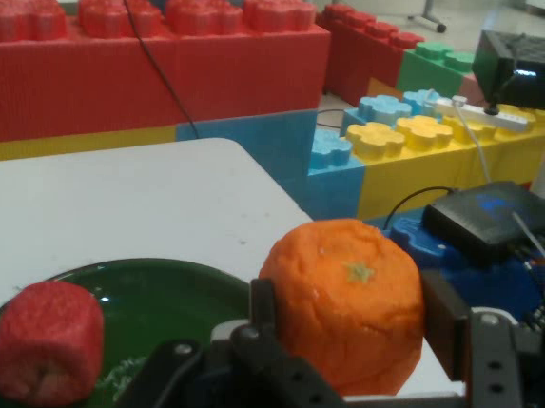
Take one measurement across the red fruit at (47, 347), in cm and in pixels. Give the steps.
Actual size ≈ 8.0 cm
Opposite edges: (32, 406), (65, 281)
Size in pixels = √((65 − 32)² + (406 − 281)²) = 129 px
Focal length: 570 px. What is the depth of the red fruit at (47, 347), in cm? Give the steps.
Distance = focal length × actual size ÷ size in pixels = 570 × 8.0 ÷ 129 = 35.3 cm
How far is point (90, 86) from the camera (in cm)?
89.8
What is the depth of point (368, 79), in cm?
231.4
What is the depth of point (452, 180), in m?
1.432
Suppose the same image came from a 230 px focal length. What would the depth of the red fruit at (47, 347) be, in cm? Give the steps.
Distance = focal length × actual size ÷ size in pixels = 230 × 8.0 ÷ 129 = 14.3 cm
